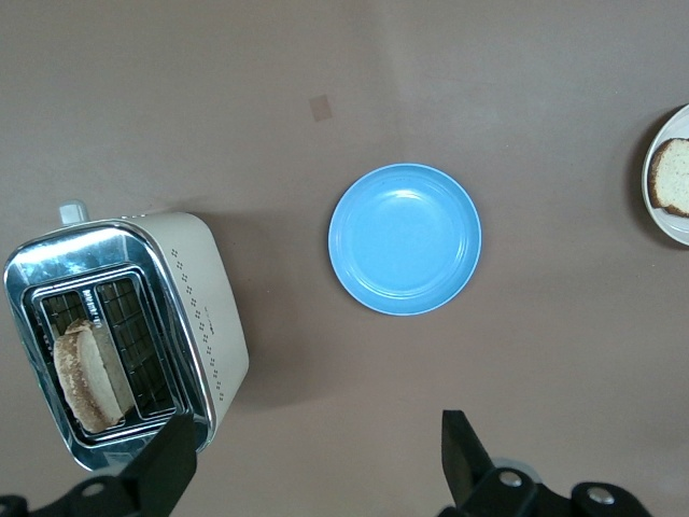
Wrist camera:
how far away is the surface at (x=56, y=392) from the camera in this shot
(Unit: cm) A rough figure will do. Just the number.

39

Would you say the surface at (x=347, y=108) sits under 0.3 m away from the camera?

No.

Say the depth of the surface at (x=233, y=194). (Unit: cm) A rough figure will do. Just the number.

55

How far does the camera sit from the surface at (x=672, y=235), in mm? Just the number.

548

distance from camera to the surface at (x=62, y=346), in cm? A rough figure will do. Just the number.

36

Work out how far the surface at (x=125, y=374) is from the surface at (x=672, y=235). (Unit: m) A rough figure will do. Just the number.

0.68

